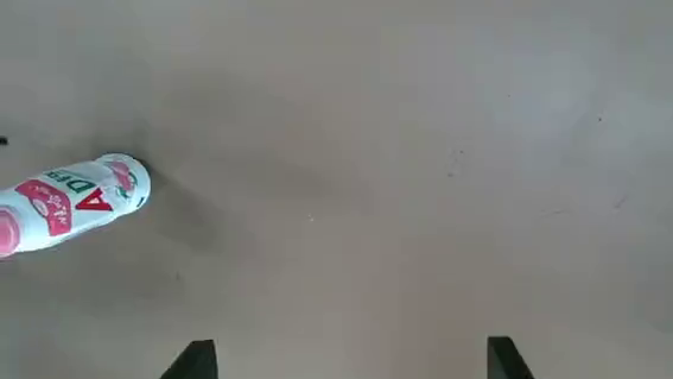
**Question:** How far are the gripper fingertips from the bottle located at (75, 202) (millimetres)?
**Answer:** 342mm

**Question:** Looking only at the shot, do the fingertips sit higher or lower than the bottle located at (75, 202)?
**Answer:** lower

